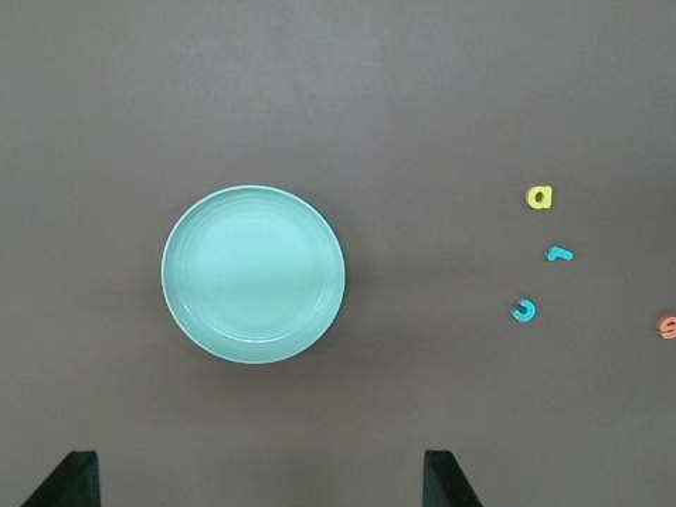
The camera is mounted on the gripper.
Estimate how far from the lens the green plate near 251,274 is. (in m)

Close to 0.606m.

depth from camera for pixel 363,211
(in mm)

Estimated at 604mm.

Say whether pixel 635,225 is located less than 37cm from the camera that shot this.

no

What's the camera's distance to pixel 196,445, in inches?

25.5in or so.

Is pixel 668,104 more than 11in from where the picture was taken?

yes

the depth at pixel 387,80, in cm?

57.9cm.

